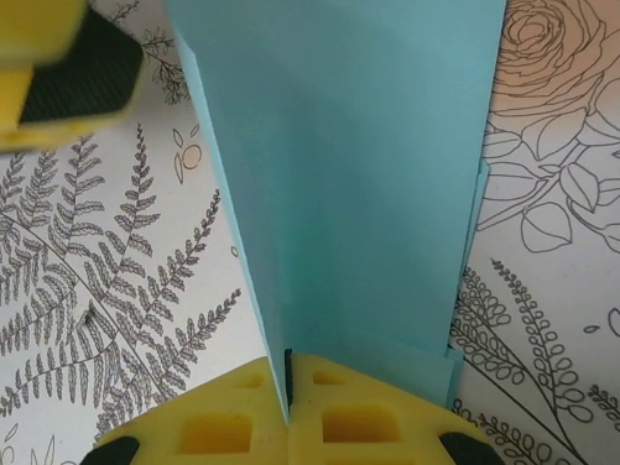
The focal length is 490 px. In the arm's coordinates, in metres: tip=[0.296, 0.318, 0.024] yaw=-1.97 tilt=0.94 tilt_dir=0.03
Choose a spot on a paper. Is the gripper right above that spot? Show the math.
Paper: pixel (340, 68)
Spot straight below the gripper: (313, 379)
Error right in the picture: about 0.013 m
Error up in the picture: about 0.070 m
Picture right, in the arm's axes = (cos(yaw), sin(yaw)) = (cos(-1.97), sin(-1.97)) = (-0.389, -0.921)
Picture up, in the arm's axes = (-sin(yaw), cos(yaw)) = (0.921, -0.389)
Move = error right * picture right + error up * picture up = 0.013 * (-0.389, -0.921) + 0.070 * (0.921, -0.389) = (0.059, -0.039) m
New position = tip + move = (0.296, 0.318) + (0.059, -0.039) = (0.355, 0.279) m
Length of the move = sqrt(0.059^2 + (-0.039)^2) = 0.071 m
Lined up (within 0.02 m)? 0.071 >= 0.02, so no
